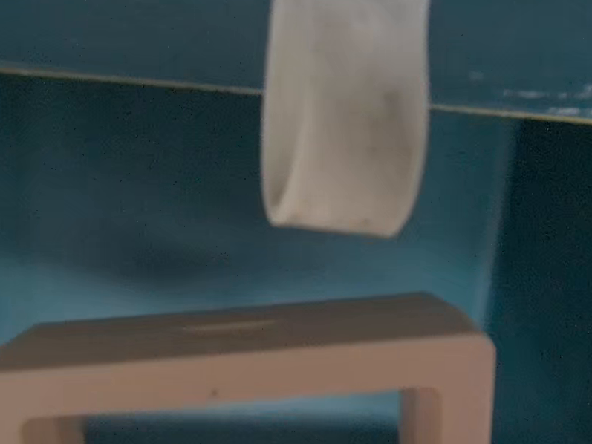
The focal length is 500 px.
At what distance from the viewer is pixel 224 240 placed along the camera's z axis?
0.507ft

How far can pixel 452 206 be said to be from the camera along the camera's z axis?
169 millimetres

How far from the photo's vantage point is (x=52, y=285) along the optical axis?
0.479 ft

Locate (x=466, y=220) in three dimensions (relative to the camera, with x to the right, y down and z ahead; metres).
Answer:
(0.055, 0.001, 0.170)

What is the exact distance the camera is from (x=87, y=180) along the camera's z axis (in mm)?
148

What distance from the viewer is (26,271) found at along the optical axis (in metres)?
0.145

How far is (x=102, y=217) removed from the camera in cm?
14.8

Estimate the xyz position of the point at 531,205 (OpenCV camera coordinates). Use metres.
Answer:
(0.073, -0.004, 0.163)

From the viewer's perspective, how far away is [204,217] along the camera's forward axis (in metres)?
0.153

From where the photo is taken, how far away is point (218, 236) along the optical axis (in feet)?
0.505

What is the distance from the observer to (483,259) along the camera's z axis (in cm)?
17.1
